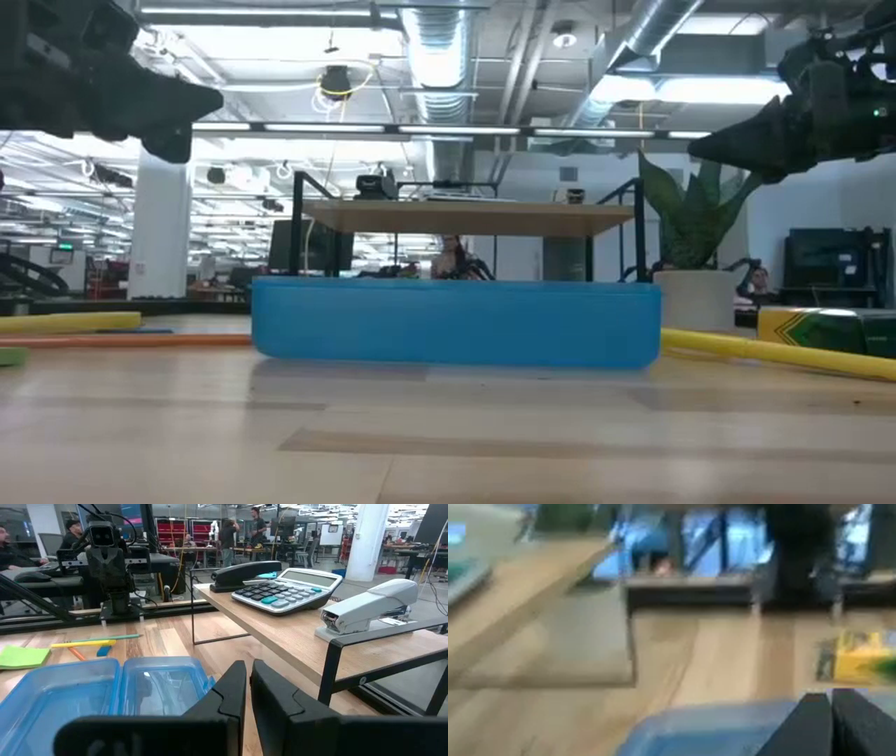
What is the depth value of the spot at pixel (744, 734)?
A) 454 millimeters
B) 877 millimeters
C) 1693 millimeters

A

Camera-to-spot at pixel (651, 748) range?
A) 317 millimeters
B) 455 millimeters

B

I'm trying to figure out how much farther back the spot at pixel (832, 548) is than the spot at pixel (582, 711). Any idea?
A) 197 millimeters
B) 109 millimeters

A

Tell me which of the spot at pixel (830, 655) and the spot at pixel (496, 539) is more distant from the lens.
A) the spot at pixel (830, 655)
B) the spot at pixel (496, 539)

A

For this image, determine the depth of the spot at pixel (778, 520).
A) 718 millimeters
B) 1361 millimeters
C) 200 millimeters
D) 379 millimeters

A

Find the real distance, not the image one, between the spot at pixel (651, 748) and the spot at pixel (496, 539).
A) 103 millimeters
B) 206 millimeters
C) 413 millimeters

B

